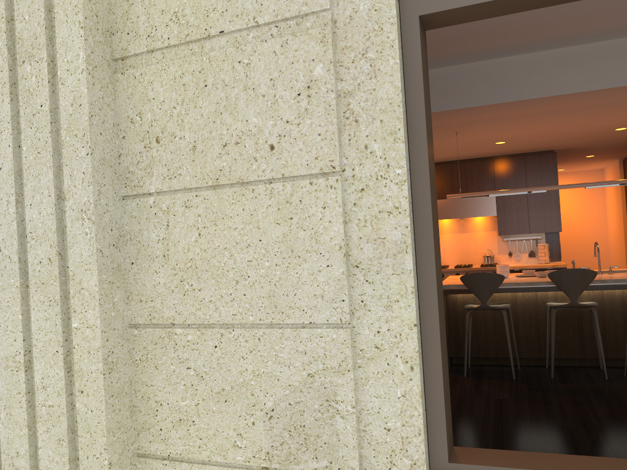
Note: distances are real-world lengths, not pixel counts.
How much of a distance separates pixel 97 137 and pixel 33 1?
649 millimetres

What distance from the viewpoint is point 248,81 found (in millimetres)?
2035

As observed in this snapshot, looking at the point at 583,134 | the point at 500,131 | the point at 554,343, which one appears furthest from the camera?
the point at 583,134

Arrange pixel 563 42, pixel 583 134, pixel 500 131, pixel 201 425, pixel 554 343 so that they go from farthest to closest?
pixel 583 134 > pixel 500 131 > pixel 554 343 > pixel 563 42 > pixel 201 425

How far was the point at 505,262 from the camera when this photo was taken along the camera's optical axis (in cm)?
853

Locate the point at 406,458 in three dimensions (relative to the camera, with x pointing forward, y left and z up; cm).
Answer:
(185, -32, -76)

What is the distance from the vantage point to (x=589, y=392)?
4.66m

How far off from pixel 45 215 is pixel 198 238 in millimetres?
661

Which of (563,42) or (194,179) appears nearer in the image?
(194,179)

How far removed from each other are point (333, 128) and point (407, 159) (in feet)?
0.93

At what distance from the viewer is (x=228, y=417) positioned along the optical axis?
2.08 m

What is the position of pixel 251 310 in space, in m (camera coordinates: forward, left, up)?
(2.04, 0.23, -0.28)

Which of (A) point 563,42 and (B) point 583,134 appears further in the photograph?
(B) point 583,134

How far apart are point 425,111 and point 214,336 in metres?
1.15

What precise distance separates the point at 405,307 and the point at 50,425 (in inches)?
60.5

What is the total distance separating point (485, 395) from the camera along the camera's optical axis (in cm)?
478

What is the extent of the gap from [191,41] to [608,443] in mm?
3508

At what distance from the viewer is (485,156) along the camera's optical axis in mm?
8344

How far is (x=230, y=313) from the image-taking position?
6.80 feet

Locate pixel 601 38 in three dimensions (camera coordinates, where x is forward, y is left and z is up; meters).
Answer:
(4.58, -2.43, 1.65)

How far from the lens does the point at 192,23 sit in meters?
2.13

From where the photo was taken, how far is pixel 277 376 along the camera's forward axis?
78.8 inches

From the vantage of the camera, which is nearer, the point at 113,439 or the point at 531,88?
the point at 113,439
